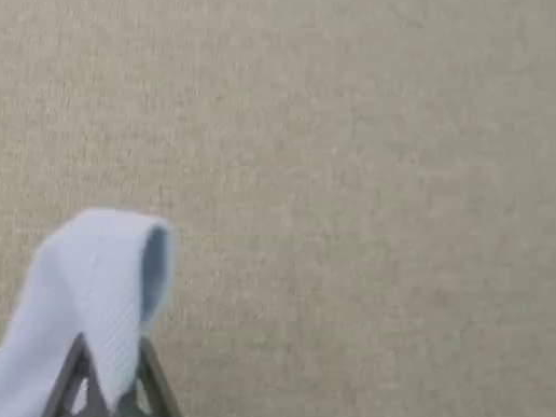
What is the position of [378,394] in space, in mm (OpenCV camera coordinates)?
(37, 71, 214)

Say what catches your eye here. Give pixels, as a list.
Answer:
- cloth (115,279)

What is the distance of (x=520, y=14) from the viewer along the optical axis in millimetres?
371

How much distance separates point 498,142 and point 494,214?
0.146ft

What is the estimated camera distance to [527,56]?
13.69 inches

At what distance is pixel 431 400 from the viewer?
0.219 m

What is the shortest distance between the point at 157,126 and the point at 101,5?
0.095 meters

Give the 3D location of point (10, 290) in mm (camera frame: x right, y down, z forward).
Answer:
(-105, 32, 195)

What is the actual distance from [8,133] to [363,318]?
0.178 meters

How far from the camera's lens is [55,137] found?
0.240 m

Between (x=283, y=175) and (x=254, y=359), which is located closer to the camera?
(x=254, y=359)

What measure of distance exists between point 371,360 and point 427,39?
0.192m

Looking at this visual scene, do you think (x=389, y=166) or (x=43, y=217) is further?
(x=389, y=166)

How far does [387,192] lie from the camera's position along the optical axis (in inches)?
10.51

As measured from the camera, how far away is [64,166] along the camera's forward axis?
232 millimetres

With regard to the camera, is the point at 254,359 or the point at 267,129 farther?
the point at 267,129

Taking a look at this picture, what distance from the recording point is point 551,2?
391 millimetres

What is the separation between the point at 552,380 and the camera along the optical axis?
23.7 centimetres
